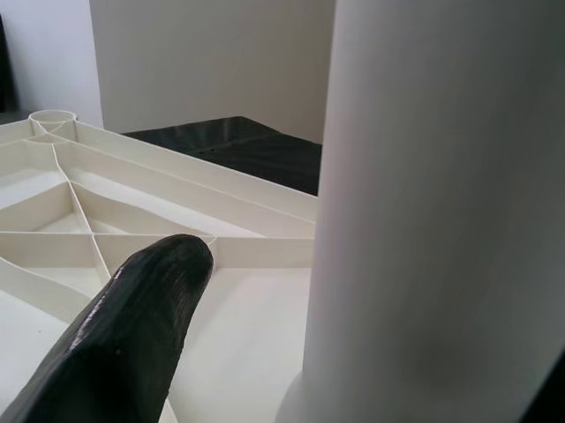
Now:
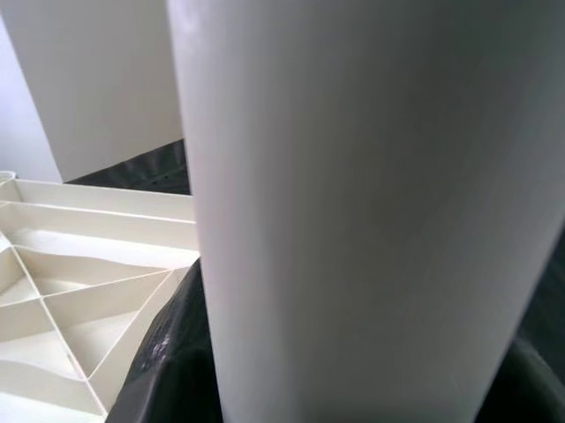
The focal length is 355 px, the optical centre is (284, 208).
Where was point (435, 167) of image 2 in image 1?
out of view
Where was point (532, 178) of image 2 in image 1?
out of view
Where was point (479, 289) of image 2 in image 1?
out of view
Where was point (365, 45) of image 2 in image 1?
out of view
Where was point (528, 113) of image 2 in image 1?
out of view
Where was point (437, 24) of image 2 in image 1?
out of view
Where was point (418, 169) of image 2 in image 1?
out of view
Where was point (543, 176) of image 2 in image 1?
out of view
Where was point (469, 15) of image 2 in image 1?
out of view
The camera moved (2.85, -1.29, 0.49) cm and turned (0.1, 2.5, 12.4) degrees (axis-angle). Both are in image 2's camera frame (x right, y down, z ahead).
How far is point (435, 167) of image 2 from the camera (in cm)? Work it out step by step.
In image 1: out of view, so can't triangulate
Depth: about 4.3 cm
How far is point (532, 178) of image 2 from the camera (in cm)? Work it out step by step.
In image 1: out of view, so can't triangulate
Depth: about 4.6 cm
